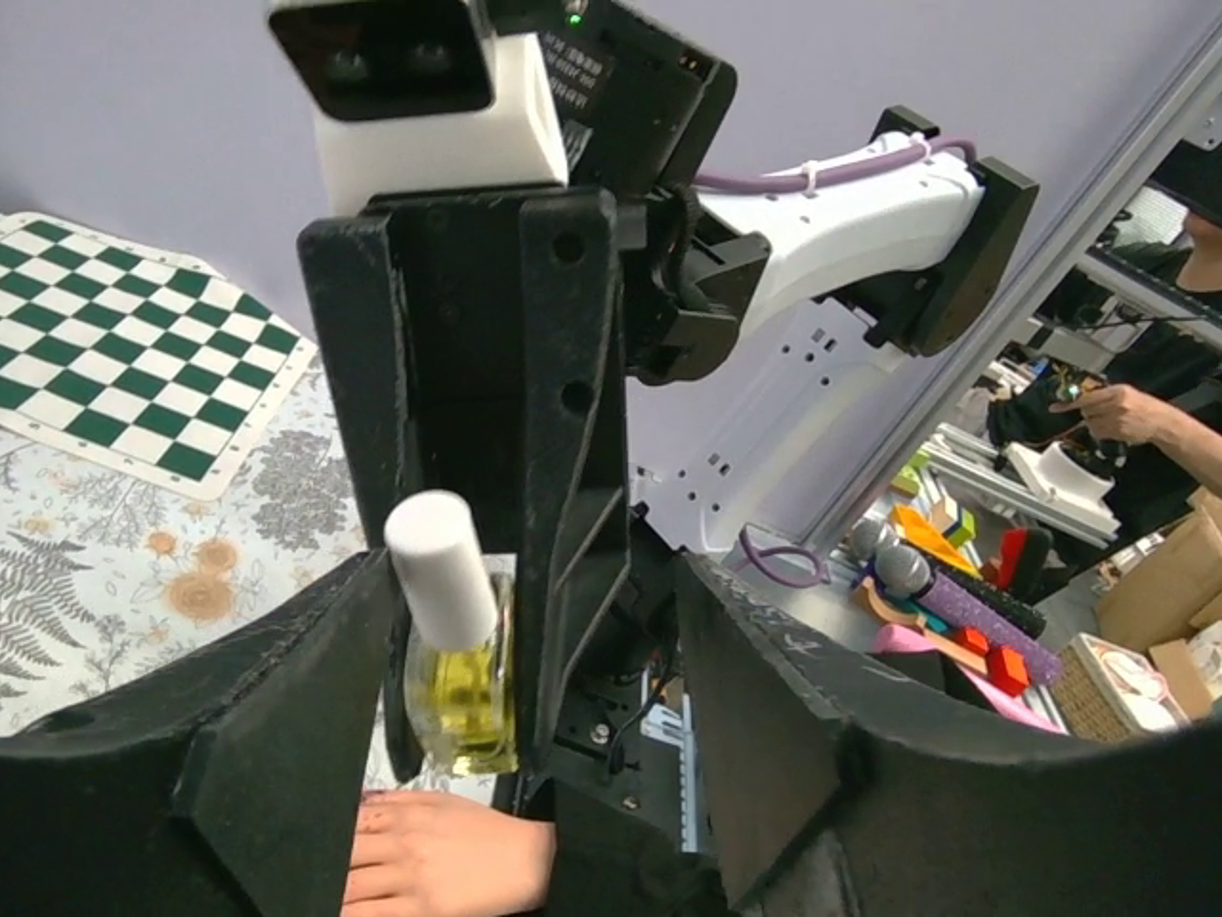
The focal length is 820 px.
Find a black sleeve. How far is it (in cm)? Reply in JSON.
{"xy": [621, 874], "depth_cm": 46.6}
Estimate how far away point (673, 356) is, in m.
0.319
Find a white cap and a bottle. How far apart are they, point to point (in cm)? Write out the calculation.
White cap: pixel (430, 533), depth ≈ 14.3 cm
Bottle: pixel (459, 600), depth ≈ 14.8 cm
Offset across the image ≈ 1.3 cm
Depth offset = 14.8 − 14.3 = 0.5 cm
Straight-line distance = √(offset across the image² + depth offset²) = √(1.3² + 0.5²) = 1.4 cm
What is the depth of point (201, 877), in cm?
6.8
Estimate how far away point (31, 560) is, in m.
0.540
